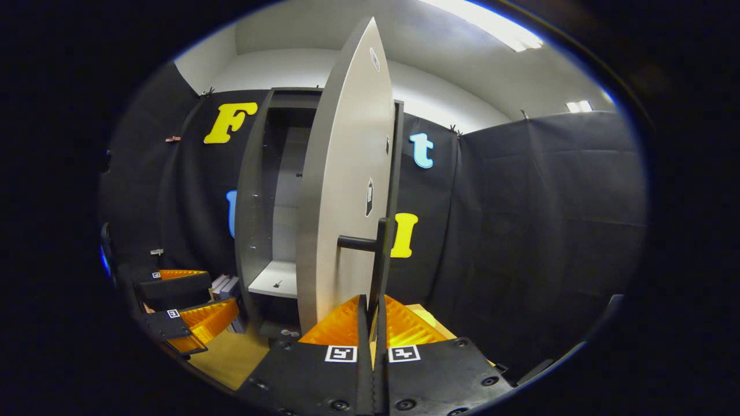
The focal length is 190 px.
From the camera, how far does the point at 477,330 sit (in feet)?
2.48

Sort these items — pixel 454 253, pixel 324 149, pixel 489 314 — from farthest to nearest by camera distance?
pixel 454 253 → pixel 489 314 → pixel 324 149

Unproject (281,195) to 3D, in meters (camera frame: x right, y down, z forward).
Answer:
(-0.323, -0.070, 0.614)

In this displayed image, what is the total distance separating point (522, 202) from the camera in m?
0.74

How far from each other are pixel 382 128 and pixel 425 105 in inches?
50.31

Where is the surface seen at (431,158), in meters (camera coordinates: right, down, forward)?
(0.410, -0.416, 1.163)

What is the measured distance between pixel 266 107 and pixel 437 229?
46.54 inches

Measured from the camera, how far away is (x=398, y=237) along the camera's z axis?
3.558 ft

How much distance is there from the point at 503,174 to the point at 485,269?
0.64 metres

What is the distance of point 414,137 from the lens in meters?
1.11

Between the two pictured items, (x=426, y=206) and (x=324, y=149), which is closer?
(x=324, y=149)

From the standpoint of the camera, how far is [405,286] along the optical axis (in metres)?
1.11

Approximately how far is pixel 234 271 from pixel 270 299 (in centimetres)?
28.2

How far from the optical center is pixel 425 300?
1.17 m

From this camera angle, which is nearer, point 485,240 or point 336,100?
point 336,100

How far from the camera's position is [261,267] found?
48.3 centimetres

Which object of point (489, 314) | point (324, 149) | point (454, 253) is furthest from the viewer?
point (454, 253)

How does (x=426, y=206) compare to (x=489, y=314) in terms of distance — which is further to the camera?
(x=426, y=206)

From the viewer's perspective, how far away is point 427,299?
3.863ft

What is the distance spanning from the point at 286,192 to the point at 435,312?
4.206 feet

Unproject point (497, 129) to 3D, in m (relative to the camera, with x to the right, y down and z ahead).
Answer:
(0.834, -0.621, 0.902)

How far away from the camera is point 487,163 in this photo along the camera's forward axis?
99.2 cm

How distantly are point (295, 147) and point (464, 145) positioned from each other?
3.941 feet
